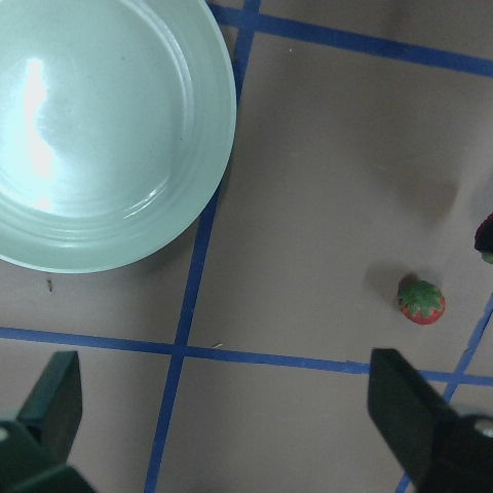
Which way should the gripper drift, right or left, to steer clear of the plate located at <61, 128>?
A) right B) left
A
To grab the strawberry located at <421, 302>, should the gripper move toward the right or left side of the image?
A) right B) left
A
